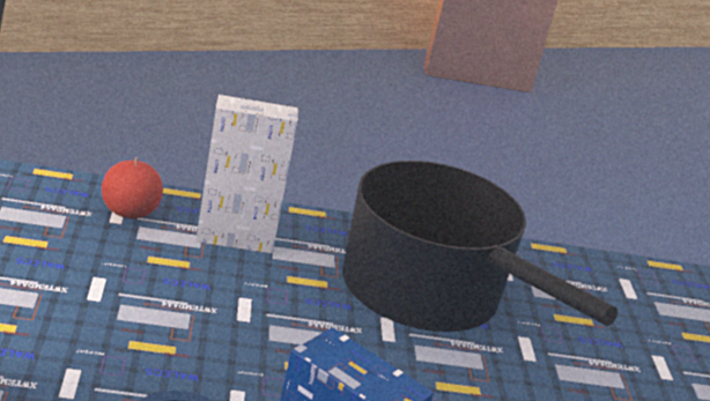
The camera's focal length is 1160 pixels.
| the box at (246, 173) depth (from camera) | 1.34 m |
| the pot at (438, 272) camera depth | 1.28 m |
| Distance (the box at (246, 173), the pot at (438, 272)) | 0.25 m |
